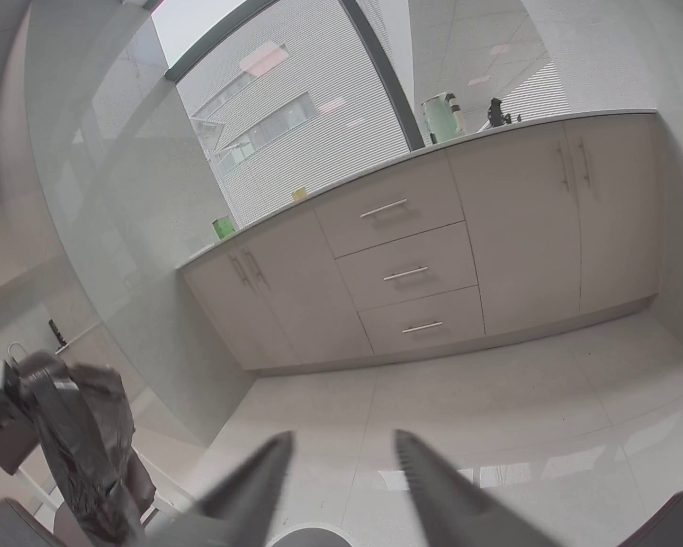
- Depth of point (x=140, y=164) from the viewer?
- The estimated depth of point (x=140, y=164) from the camera is 99.5cm.
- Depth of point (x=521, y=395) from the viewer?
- The estimated depth of point (x=521, y=395) from the camera is 62.9cm.
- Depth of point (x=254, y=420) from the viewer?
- The estimated depth of point (x=254, y=420) from the camera is 101.3cm.
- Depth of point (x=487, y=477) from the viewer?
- The estimated depth of point (x=487, y=477) from the camera is 44.9cm.
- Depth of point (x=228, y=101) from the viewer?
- The estimated depth of point (x=228, y=101) from the camera is 124.6cm.
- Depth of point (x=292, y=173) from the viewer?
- The estimated depth of point (x=292, y=173) from the camera is 131.0cm.
